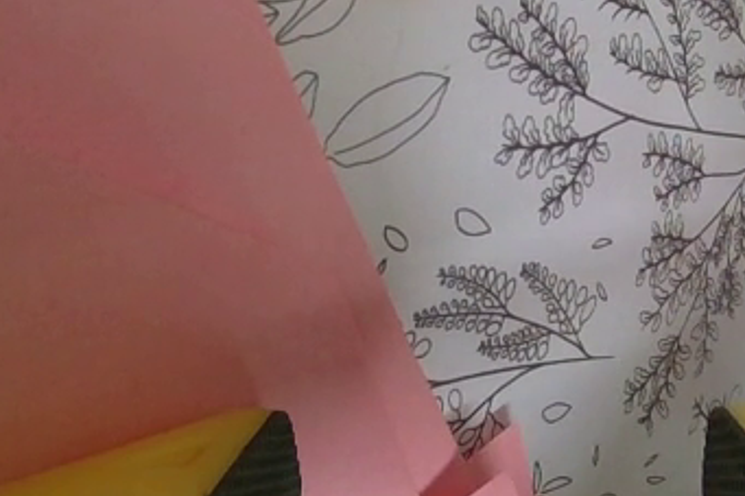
In camera coordinates, the pink sheet at (71,239) has a depth of 3.1in.
The lateral offset of the pink sheet at (71,239) from the gripper fingertips is 1.6in left.
Relative to where the jaws point in the wrist view, the pink sheet at (71,239) is 1.1in up.
